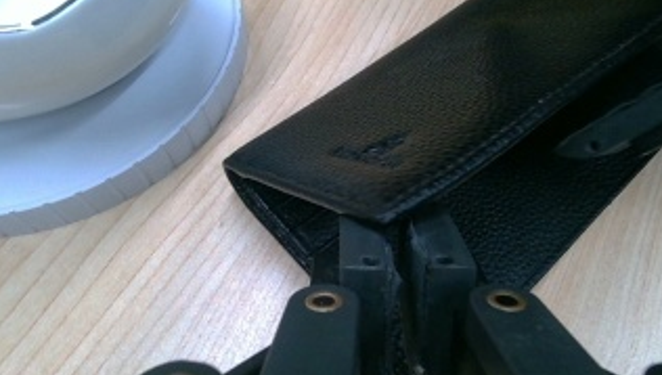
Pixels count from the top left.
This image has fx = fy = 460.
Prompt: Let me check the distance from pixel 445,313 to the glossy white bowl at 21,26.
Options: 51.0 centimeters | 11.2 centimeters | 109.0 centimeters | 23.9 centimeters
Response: 11.2 centimeters

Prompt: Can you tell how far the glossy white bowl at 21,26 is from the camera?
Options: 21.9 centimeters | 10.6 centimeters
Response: 10.6 centimeters

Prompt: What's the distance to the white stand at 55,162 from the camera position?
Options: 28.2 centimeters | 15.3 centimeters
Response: 15.3 centimeters

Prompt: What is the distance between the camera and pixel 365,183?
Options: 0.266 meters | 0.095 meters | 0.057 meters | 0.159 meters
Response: 0.095 meters

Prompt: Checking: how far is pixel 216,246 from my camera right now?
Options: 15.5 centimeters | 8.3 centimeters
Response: 15.5 centimeters

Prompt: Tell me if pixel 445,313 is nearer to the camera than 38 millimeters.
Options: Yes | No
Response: No

